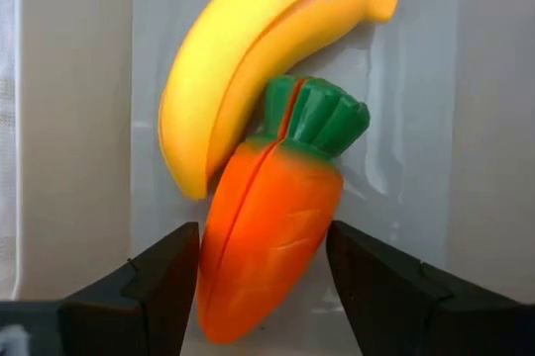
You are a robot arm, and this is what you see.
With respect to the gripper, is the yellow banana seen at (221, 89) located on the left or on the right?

Left.

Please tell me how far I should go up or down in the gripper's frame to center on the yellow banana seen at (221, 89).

Up: 1.9 inches.

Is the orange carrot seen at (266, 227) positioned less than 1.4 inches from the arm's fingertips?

Yes.

